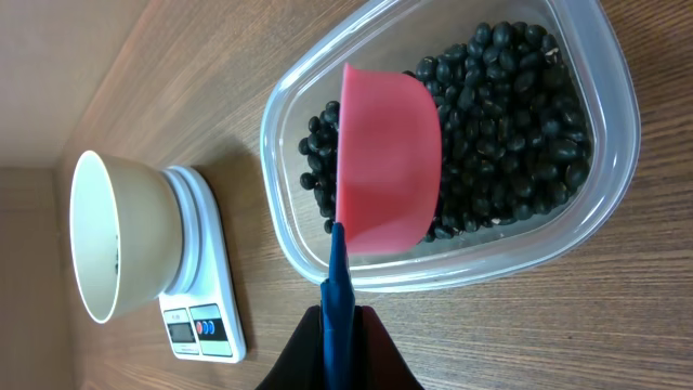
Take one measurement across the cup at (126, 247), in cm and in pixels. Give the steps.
True size ~ 14.0 cm
Opposite edges: (122, 159), (129, 310)
Size in pixels = sqrt((129 - 122)**2 + (310 - 159)**2) = 151 px
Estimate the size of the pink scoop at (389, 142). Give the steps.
True size ~ 6.2 cm
Opposite edges: (385, 252), (393, 72)
Size in pixels = sqrt((393 - 385)**2 + (252 - 72)**2) = 180 px
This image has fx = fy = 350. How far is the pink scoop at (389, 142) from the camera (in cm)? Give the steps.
Depth = focal length * true size / size in pixels = 350 * 6.2 / 180 = 12.1 cm
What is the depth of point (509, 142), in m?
0.16
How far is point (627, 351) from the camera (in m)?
0.15
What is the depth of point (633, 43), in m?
0.15
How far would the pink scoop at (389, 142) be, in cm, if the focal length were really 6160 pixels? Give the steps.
Depth = focal length * true size / size in pixels = 6160 * 6.2 / 180 = 212.2 cm
